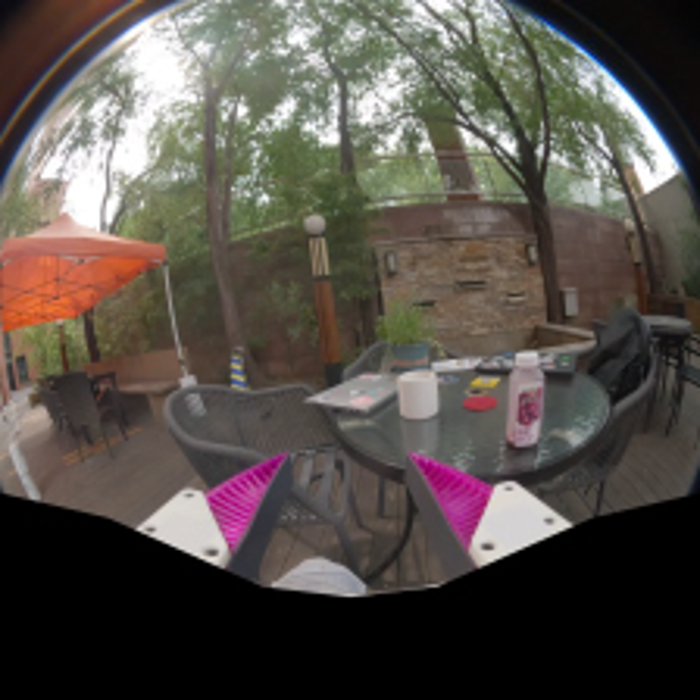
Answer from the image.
Now determine: the wooden post at (329,301) or the bottle at (526,398), which is farther from the camera? The wooden post
Let me know the depth of the surface at (192,151). Approximately 2.69 metres
Please estimate how far the wooden post at (329,301) lies from the bottle at (526,398). Approximately 2.65 metres
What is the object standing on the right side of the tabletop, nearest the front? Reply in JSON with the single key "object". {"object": "bottle"}
quick q: the point at (464,276) farther from cam than the white cup at (420,395)? (Y/N) Y
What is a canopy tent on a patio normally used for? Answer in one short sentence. It is used to give shade and shelter from the weather.
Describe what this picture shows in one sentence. An outdoor patio with a round glass table holding several items, surrounded by woven chairs, with trees and a wall behind and an orange canopy on the left, seen from behind a gripper with pink fingers.
